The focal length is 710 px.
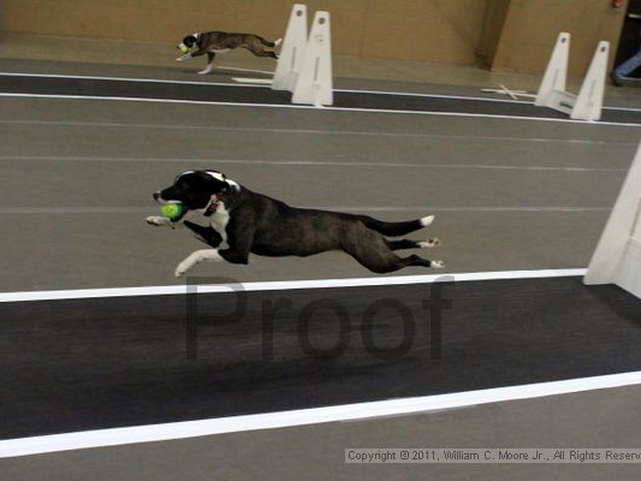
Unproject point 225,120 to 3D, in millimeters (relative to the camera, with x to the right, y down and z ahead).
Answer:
(-980, -1234, 7282)

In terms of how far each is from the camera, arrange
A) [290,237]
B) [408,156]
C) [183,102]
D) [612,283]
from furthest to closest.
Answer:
[183,102]
[408,156]
[612,283]
[290,237]

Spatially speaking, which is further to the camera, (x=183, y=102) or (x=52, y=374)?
(x=183, y=102)

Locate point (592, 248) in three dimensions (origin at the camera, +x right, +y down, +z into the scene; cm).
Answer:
(187, 5, 488)

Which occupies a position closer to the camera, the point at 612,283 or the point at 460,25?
the point at 612,283

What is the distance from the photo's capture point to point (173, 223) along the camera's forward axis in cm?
299

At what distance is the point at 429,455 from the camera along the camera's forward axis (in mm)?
2470

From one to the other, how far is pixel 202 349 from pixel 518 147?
5655mm

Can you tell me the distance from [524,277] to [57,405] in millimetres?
2743

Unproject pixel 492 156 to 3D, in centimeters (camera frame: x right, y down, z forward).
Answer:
(173, -84, 714)

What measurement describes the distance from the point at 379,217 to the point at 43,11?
8.68m

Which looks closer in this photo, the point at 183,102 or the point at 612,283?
the point at 612,283

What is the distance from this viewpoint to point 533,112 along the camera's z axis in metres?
9.95

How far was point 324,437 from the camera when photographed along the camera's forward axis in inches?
98.5

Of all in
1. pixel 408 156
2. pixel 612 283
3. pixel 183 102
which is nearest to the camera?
pixel 612 283

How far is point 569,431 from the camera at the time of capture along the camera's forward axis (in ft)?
8.88

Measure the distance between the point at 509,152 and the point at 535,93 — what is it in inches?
193

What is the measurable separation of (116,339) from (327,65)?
6.09m

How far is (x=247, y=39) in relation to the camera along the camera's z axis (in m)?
9.46

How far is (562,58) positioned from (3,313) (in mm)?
9240

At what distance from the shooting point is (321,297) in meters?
3.59

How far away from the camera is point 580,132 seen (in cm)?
890

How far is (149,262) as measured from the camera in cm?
384
